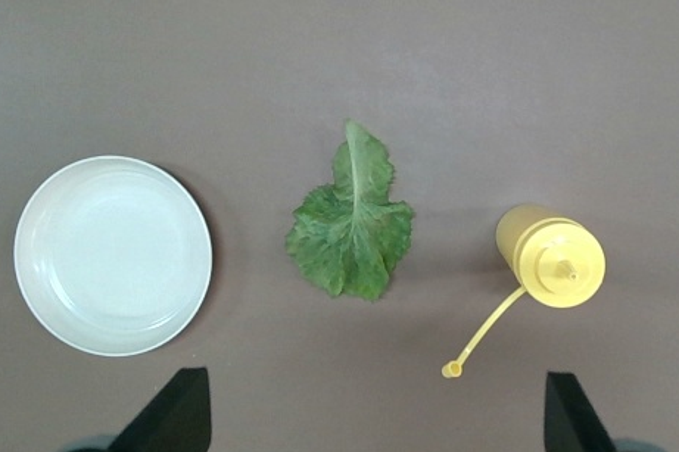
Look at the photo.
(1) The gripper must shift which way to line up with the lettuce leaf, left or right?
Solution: left
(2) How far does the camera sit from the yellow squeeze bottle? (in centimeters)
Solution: roughly 39.7 cm
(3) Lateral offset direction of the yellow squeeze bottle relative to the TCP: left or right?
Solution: right
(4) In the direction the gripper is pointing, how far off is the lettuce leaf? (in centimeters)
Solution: roughly 39.1 cm
